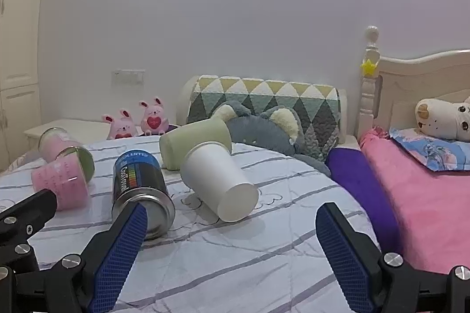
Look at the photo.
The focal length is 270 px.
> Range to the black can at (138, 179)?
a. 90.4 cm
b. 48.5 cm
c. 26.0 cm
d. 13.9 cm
c
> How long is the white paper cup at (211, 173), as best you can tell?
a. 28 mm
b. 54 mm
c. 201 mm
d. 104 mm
d
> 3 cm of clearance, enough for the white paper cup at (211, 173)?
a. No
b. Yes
a
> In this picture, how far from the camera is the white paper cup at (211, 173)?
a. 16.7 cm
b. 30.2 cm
b
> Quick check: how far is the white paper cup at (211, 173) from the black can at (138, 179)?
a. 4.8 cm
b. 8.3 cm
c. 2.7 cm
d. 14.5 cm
b
